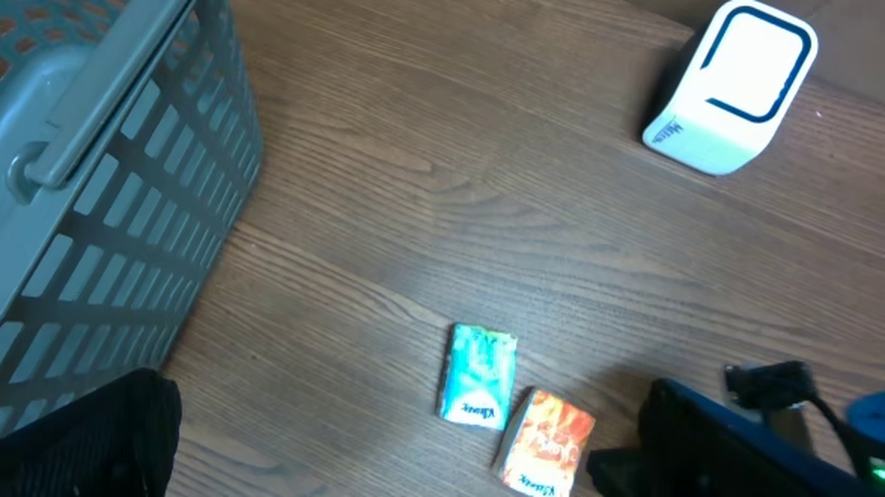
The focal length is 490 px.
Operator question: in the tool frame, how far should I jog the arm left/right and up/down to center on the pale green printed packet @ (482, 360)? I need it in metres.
Right: 0.061 metres, down: 0.193 metres

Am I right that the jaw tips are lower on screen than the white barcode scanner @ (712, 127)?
Yes

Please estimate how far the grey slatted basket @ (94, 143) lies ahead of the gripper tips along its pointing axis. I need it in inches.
~3.4 inches

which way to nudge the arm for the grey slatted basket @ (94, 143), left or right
Left

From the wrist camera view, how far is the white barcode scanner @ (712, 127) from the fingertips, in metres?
~0.426 metres

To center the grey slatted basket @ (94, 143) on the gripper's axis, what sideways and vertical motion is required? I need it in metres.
Left: 0.103 metres, up: 0.026 metres

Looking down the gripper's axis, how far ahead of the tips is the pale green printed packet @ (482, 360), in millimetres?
~231 millimetres

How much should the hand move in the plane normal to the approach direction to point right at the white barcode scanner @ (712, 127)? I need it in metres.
Right: 0.260 metres, down: 0.032 metres

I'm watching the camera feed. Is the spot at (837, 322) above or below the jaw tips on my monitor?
Above

